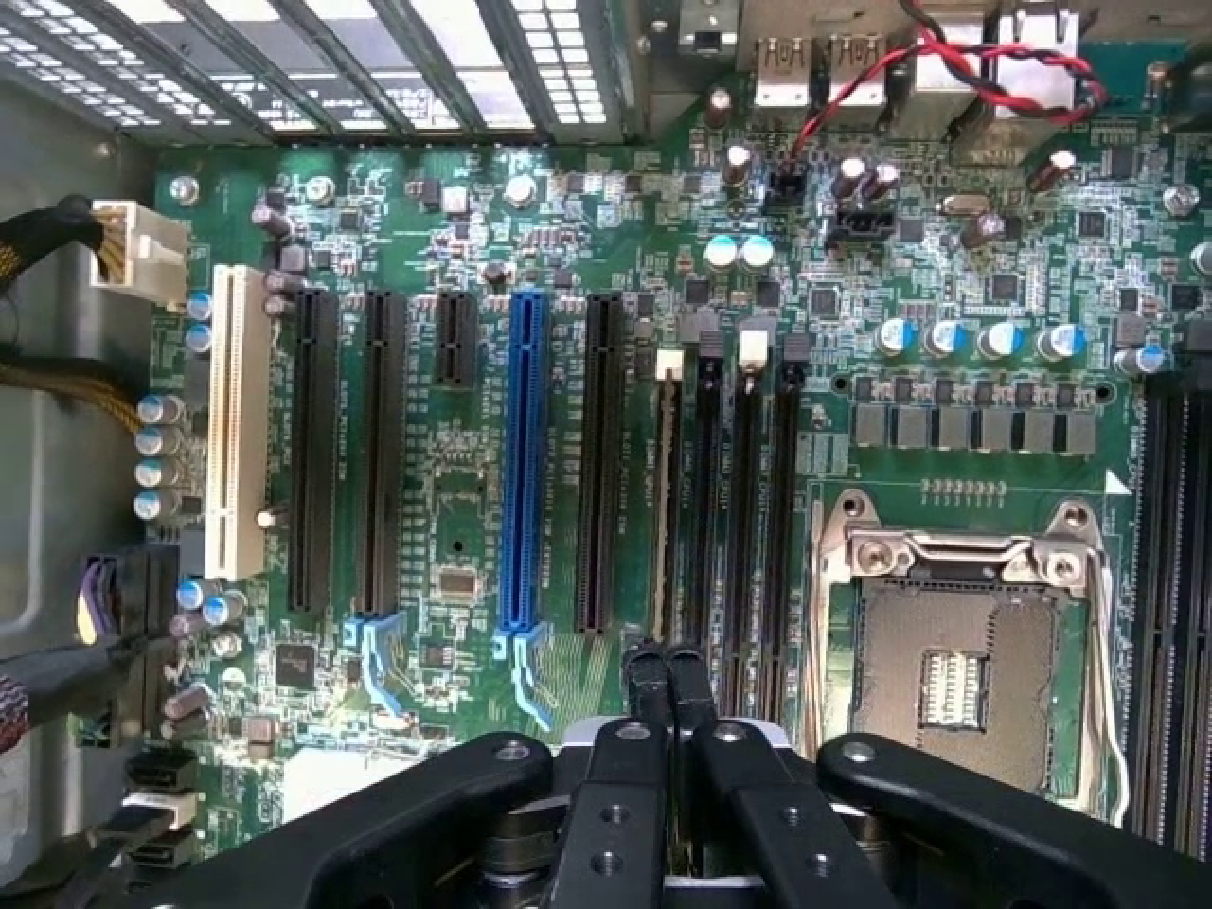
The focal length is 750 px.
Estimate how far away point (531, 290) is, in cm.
20.5
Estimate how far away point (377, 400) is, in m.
0.202
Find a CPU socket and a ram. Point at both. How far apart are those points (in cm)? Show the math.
CPU socket: pixel (968, 654), depth ≈ 19.3 cm
Ram: pixel (667, 499), depth ≈ 19.8 cm
Gap across the image ≈ 8.8 cm
Depth gap = 19.8 − 19.3 = 0.5 cm
Distance = √(gap across the image² + depth gap²) = √(8.8² + 0.5²) = 8.8 cm
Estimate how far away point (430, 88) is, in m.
0.176
